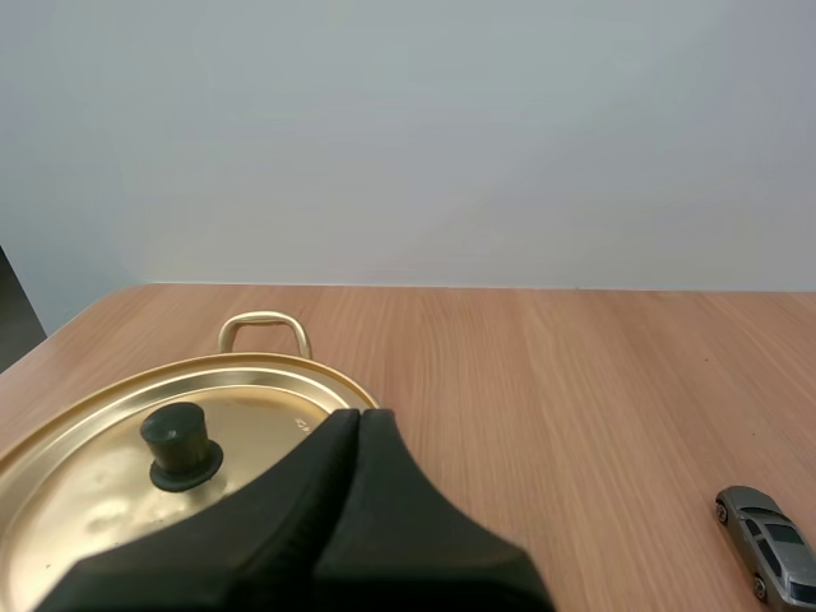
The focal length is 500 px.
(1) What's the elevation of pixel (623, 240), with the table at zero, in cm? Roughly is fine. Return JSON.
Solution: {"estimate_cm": 5}
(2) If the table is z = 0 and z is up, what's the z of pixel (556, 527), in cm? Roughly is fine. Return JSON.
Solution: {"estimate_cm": 0}
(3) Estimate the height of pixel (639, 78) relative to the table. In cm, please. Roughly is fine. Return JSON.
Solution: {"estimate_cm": 19}
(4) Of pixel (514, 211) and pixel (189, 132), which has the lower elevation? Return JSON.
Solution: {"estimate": "pixel (514, 211)"}
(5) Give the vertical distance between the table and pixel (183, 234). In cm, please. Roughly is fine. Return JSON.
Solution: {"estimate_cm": 5}
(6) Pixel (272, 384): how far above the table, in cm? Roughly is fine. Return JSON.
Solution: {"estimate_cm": 7}
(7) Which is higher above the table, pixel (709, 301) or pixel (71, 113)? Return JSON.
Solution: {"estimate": "pixel (71, 113)"}
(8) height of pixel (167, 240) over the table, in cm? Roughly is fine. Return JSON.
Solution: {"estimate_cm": 5}
